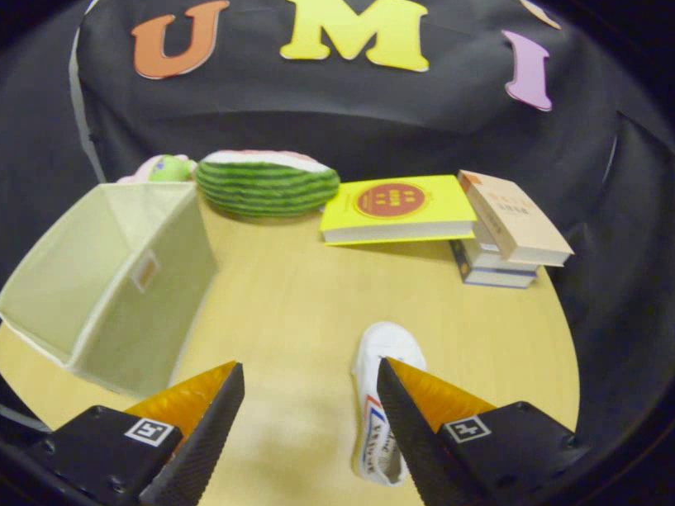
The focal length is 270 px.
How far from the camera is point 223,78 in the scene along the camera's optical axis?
50.3 centimetres

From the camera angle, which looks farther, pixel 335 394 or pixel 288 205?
pixel 288 205

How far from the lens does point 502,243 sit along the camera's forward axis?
34.9 centimetres

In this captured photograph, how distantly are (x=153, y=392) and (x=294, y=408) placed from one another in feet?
0.529

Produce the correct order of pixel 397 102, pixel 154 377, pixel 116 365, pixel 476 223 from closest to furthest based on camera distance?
1. pixel 116 365
2. pixel 154 377
3. pixel 476 223
4. pixel 397 102

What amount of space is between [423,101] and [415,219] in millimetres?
388

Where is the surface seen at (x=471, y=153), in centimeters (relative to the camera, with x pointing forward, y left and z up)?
(59.0, -36.1, 30.0)

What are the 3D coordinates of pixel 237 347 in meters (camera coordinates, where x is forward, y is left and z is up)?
(0.289, 0.119, -0.132)

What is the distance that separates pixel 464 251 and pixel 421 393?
1.190 feet

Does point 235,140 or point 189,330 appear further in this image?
point 235,140

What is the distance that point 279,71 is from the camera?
493mm

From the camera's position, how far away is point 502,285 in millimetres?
400

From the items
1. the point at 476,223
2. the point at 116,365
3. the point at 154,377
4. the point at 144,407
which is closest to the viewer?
the point at 144,407

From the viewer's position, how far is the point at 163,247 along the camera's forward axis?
0.222 m

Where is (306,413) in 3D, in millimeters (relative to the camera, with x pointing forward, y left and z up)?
(234, 27, -197)

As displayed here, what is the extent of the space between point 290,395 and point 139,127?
966 millimetres

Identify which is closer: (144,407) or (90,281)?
(144,407)

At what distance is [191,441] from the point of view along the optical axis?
5.8 centimetres

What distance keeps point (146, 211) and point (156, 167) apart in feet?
0.782

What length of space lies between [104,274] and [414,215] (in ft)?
1.658

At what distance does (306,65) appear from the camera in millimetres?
479

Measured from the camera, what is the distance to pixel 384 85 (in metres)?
0.501

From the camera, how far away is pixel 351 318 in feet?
1.110
